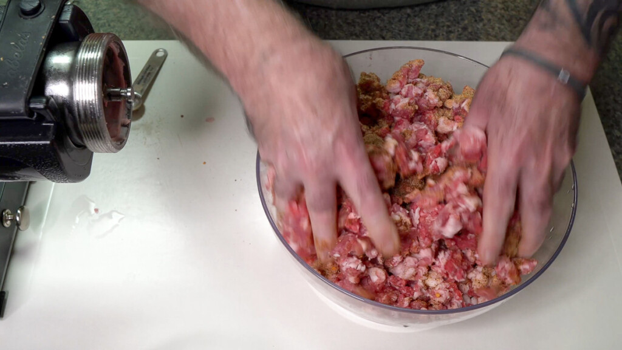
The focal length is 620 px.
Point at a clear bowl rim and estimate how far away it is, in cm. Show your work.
Pixel: (412, 310)
Edges: (260, 198), (559, 253)
Apparent size = sqrt((559 - 260)^2 + (253 - 198)^2) = 304 px
Actual size: about 23.0 cm
Depth = focal length * actual size / apparent size = 620 * 23.0 / 304 = 46.9 cm
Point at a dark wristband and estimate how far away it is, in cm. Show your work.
Pixel: (551, 70)
Edges: (510, 47), (586, 90)
Apparent size = sqrt((586 - 510)^2 + (90 - 47)^2) = 87 px
Actual size: about 6.6 cm
Depth = focal length * actual size / apparent size = 620 * 6.6 / 87 = 47.0 cm
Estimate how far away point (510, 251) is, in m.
0.494
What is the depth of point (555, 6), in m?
0.488
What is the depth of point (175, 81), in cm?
67.4
